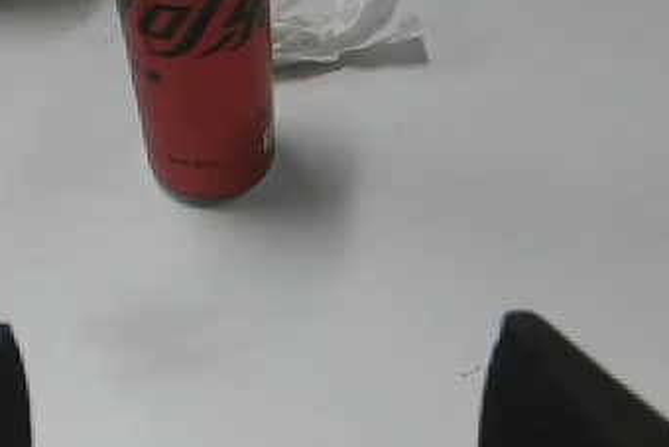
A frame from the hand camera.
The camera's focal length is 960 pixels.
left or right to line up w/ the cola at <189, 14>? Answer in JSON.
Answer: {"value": "left"}
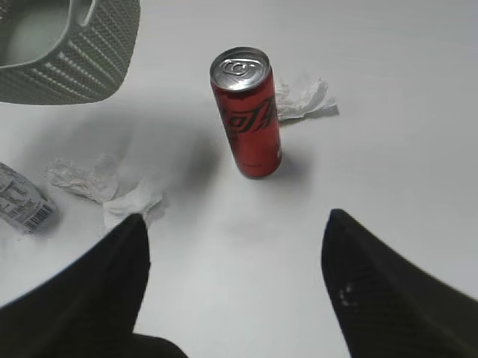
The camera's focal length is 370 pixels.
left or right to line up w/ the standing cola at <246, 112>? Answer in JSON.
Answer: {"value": "right"}
